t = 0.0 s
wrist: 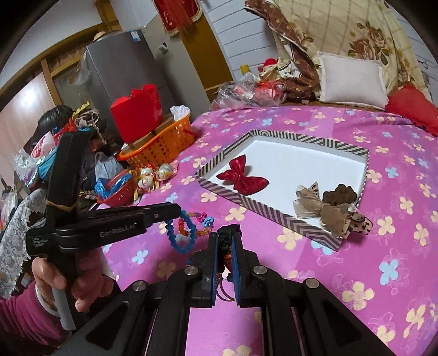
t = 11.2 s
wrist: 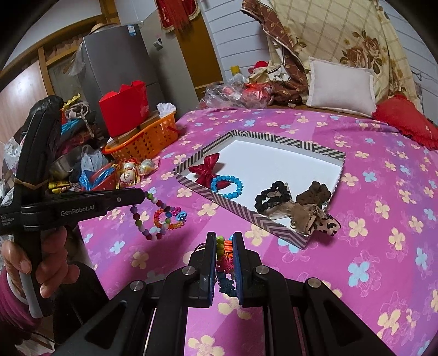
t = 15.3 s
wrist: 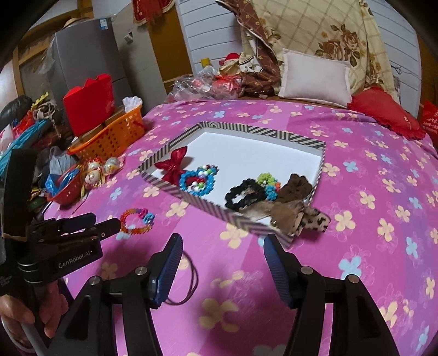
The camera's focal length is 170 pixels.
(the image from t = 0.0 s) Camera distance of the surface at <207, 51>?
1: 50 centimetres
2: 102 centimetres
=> 2
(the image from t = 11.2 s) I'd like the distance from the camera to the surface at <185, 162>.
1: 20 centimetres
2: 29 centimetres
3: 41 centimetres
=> 3
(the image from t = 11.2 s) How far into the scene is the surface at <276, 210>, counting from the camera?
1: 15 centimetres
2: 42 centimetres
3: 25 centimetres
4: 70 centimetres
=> 3
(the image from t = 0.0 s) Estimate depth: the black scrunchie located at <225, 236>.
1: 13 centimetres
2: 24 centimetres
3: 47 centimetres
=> 1
